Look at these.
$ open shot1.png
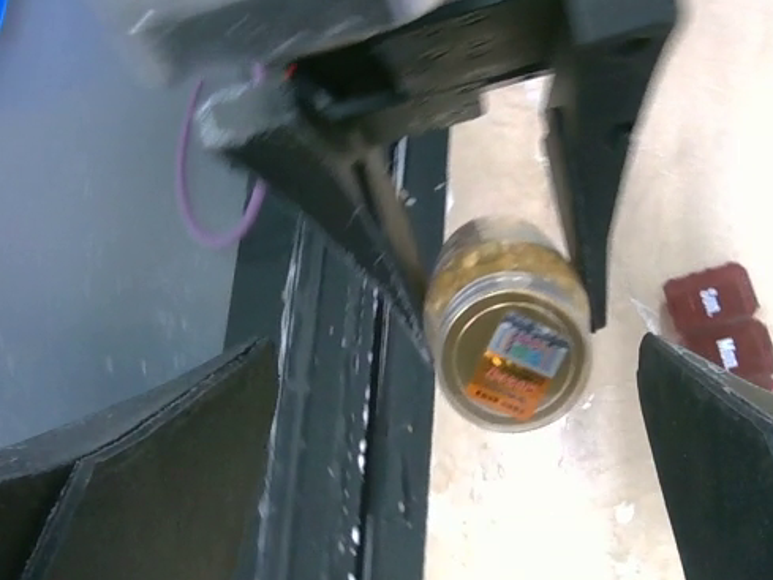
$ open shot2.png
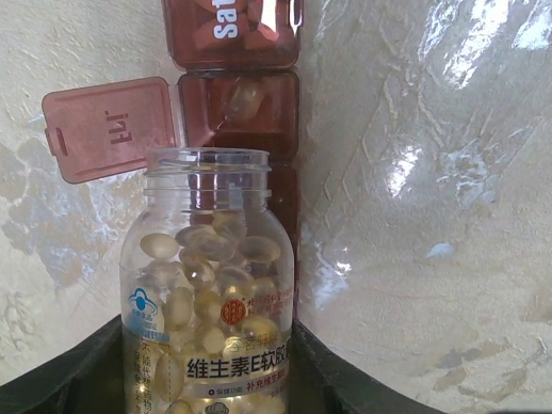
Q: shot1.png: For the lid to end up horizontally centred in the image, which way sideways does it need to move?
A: left
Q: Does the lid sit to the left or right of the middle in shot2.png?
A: left
